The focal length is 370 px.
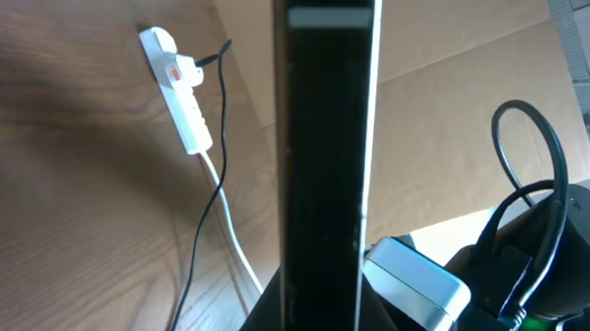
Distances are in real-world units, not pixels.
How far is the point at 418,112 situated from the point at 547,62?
1.024ft

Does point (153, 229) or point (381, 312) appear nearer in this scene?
point (381, 312)

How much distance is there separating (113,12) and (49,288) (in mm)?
387

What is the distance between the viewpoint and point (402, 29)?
0.85 meters

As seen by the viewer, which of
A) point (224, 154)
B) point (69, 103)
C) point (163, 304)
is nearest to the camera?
point (69, 103)

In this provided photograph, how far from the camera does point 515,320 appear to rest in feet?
0.61

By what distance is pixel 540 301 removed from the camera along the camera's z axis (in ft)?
0.62

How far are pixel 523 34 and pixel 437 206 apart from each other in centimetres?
45.7

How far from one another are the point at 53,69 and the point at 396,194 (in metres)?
0.78

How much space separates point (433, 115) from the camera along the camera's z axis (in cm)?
87.7

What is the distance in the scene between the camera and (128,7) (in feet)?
1.89

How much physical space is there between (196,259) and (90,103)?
24.4 centimetres

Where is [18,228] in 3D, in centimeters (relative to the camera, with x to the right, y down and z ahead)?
(-22.3, 5.1, 31.2)

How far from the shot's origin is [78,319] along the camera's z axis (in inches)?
13.24

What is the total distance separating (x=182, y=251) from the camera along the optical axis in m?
0.51

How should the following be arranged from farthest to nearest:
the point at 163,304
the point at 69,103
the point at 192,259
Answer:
1. the point at 192,259
2. the point at 163,304
3. the point at 69,103

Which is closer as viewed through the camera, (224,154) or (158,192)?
(158,192)

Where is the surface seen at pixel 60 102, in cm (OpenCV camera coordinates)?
(-24.2, -6.6, 39.2)

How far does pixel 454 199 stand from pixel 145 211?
74.1 centimetres

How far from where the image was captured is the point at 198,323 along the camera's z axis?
490 millimetres

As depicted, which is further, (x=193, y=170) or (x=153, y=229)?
(x=193, y=170)

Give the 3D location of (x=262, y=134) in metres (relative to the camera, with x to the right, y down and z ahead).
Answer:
(-0.086, -0.084, 1.013)

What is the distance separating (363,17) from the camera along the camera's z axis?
0.134 feet
